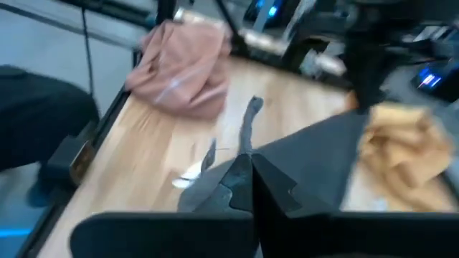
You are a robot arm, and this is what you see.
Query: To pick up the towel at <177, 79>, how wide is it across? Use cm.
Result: 18.0 centimeters
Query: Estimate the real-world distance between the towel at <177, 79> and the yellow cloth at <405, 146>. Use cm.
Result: 49.5 centimeters
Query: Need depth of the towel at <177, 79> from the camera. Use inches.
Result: 17.0 inches
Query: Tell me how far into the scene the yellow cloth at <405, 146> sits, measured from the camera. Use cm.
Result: 49.2 centimeters
